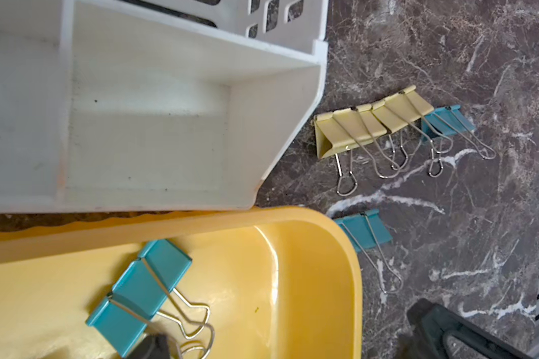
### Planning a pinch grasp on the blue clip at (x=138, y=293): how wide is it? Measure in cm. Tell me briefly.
I'd say 2.6 cm.

